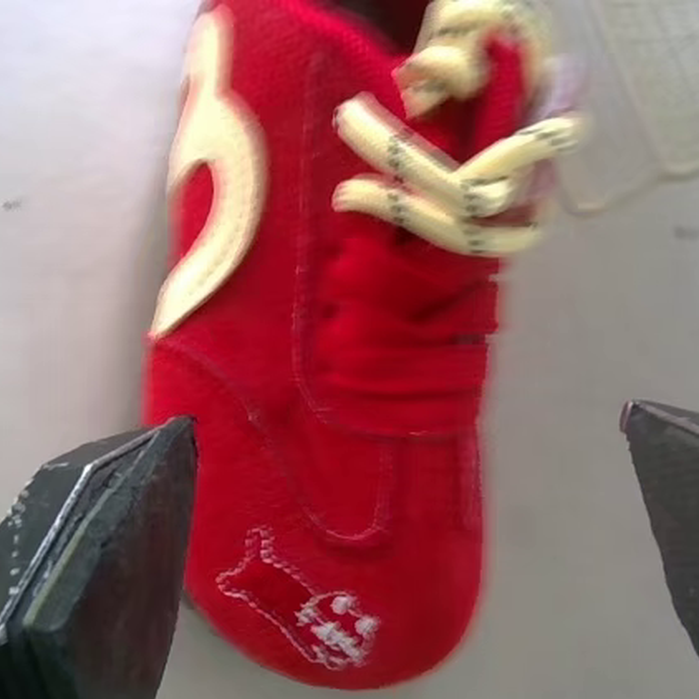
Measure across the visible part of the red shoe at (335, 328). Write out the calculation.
Physical size ≈ 7.0 cm
Edges: (158, 300), (488, 353)
Size in the image = √((488 − 158)² + (353 − 300)²) = 334 px
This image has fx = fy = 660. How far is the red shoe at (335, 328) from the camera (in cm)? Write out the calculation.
Distance = focal length × physical size ÷ size in the image = 660 × 7.0 ÷ 334 = 13.8 cm
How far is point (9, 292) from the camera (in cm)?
13.2
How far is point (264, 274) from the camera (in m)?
0.132
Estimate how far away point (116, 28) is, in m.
0.153
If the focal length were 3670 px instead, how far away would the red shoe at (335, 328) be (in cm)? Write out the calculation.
Distance = focal length × physical size ÷ size in the image = 3670 × 7.0 ÷ 334 = 76.9 cm
